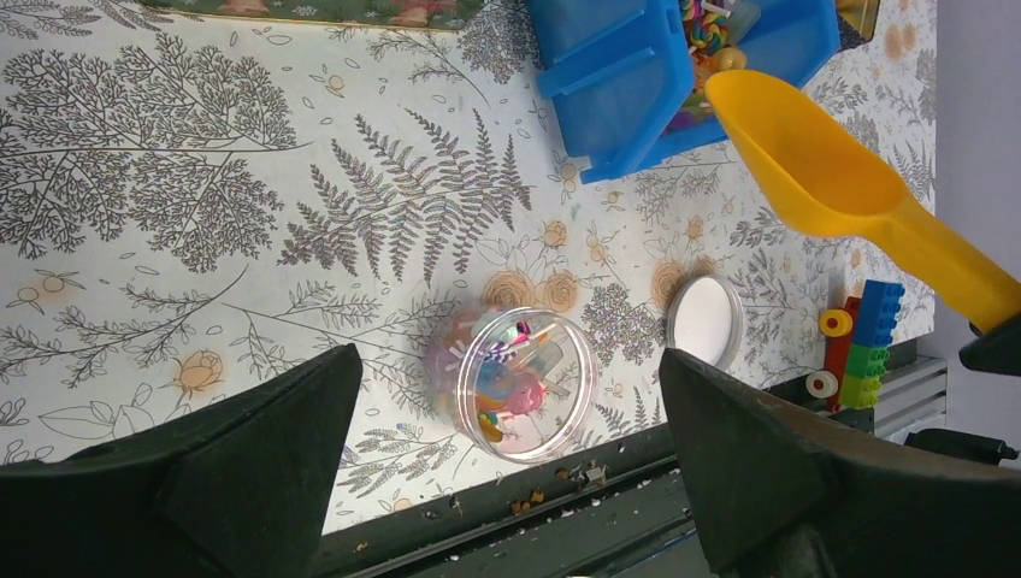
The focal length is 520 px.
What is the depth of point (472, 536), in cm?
34.2
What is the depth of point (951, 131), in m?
0.646
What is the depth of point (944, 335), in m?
0.685
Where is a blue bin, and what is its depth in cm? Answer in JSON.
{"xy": [618, 77], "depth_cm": 27.9}
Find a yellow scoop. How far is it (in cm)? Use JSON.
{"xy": [838, 195], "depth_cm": 27.3}
